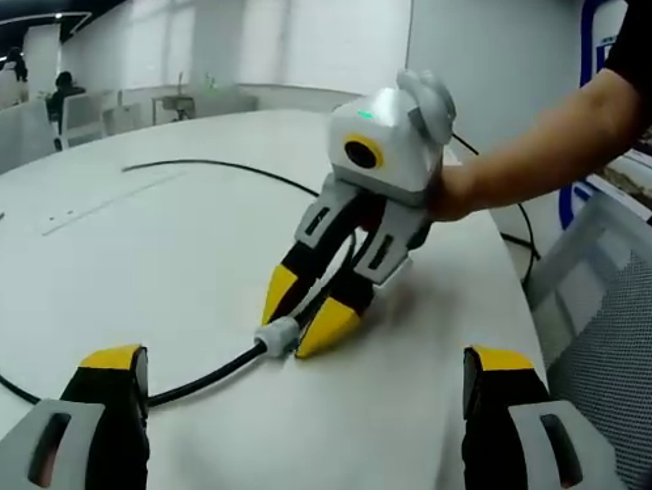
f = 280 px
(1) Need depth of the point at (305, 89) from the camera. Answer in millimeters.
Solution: 2292 millimeters
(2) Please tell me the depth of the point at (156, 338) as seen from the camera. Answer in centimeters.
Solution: 17.4 centimeters
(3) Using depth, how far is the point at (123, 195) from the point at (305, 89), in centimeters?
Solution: 236.6 centimeters
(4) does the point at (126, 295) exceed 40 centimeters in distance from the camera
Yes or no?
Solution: no
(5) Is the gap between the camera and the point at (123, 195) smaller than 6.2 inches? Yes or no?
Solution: no
